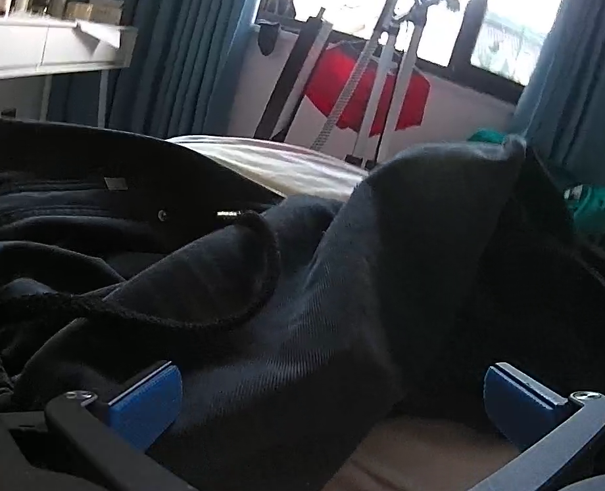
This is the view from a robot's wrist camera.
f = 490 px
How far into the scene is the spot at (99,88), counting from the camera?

around 1.72 m

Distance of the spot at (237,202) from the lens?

around 0.35 m

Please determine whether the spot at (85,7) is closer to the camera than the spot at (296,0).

yes

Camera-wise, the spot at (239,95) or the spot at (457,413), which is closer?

the spot at (457,413)

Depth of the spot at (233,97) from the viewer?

around 1.83 m

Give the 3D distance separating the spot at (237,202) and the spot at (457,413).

around 0.21 m

